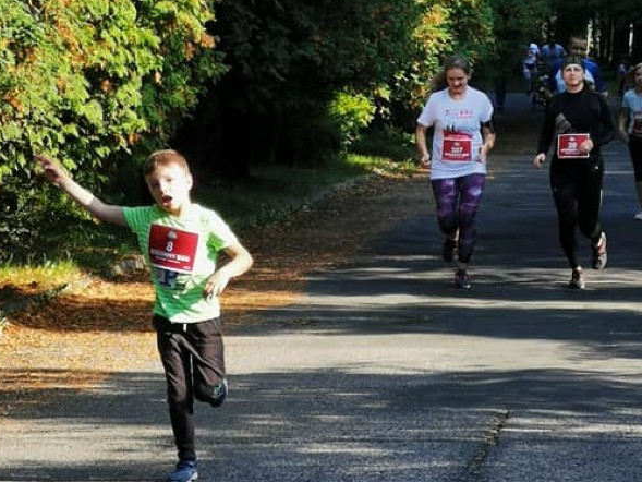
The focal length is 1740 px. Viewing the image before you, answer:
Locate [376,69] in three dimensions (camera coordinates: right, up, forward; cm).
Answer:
(79, 243, 2462)

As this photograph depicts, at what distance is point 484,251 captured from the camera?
17894 mm

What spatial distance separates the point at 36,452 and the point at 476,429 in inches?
83.0

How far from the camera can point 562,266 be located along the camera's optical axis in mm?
16348

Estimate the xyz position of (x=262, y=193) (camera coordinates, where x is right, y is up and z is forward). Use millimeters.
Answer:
(-839, 676, 24761)

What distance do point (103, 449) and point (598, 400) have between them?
9.07ft

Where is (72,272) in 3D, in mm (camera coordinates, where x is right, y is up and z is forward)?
(-2215, -277, 15455)

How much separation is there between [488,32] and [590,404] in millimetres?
31800

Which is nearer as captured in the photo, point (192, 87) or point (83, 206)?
point (83, 206)

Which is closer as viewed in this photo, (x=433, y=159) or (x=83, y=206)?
(x=83, y=206)

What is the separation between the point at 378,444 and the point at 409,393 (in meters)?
1.53

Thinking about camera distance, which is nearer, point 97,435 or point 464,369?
point 97,435

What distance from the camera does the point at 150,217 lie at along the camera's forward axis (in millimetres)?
7476

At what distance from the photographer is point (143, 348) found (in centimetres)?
1181

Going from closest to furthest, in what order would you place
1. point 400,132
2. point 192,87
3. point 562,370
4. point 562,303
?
point 562,370, point 562,303, point 192,87, point 400,132

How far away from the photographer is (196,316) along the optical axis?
24.2 feet

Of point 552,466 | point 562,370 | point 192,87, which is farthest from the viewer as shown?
point 192,87

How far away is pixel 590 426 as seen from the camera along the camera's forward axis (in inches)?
334

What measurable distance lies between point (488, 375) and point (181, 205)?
334cm

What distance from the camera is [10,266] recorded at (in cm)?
1566

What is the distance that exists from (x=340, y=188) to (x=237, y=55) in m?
6.60

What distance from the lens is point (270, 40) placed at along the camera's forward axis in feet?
70.3

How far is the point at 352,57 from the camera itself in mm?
22688
